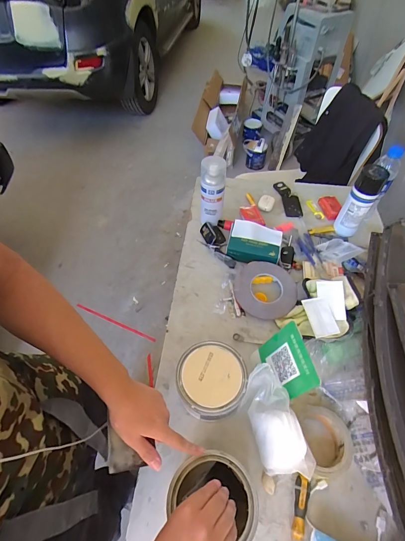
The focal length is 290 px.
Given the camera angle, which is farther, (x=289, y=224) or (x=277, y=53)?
(x=277, y=53)

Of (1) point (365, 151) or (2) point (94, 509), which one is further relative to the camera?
(1) point (365, 151)

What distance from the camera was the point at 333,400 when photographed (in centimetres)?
55.1

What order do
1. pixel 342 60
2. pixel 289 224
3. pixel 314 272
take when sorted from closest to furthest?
1. pixel 314 272
2. pixel 289 224
3. pixel 342 60

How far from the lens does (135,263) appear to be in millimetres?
1646

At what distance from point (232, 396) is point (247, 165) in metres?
1.939

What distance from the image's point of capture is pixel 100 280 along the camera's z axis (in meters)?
1.575

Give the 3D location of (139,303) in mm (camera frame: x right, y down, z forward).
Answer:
(-324, 169, 1501)

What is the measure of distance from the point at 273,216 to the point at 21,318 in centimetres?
69.8

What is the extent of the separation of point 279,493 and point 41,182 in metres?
2.062

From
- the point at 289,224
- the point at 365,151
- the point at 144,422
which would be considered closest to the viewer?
the point at 144,422

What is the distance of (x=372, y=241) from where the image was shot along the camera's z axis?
29.59 inches

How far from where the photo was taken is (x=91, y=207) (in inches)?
72.53

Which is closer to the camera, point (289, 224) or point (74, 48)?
point (289, 224)

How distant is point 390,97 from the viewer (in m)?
1.881

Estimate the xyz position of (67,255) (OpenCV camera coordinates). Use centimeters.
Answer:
(-75.7, -8.2, 164.5)

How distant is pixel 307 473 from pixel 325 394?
157 millimetres

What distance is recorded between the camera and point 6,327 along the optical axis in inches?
15.56

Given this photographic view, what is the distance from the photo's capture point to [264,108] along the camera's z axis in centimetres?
228.5

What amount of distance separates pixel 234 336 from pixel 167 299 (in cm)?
88.7

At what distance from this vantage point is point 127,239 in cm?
174.9

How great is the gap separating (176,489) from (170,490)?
0.033 ft

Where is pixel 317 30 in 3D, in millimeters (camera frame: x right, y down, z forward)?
(719, -1501, 1839)
